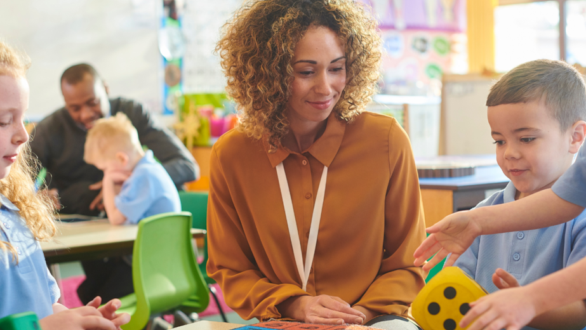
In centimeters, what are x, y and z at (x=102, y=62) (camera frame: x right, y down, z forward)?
(-175, -94, 577)

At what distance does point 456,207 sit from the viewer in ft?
7.91

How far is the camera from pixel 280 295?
4.59ft

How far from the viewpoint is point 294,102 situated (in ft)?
5.16

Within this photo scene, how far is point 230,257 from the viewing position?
154cm

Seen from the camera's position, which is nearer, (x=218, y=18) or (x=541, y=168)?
(x=541, y=168)

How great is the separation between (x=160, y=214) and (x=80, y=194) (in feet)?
3.19

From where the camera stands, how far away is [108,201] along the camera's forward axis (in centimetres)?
287

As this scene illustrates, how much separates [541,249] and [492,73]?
3286mm

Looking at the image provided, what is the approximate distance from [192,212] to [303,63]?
69.0 inches

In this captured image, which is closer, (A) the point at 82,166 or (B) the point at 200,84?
(A) the point at 82,166

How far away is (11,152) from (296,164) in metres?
0.70

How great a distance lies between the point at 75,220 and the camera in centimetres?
298

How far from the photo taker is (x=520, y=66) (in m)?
1.48

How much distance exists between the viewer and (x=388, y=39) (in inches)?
319

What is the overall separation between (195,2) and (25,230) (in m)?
5.62

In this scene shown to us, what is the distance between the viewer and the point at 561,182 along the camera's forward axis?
1153mm

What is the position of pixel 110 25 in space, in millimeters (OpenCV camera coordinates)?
(-1699, -1299, 5852)

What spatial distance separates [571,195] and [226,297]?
80cm

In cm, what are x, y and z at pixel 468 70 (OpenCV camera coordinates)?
(235, -127, 856)

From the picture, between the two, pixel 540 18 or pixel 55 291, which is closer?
pixel 55 291

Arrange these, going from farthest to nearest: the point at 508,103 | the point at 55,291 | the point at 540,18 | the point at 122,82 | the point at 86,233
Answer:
the point at 540,18, the point at 122,82, the point at 86,233, the point at 508,103, the point at 55,291

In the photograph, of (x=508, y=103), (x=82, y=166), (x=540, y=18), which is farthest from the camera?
(x=540, y=18)
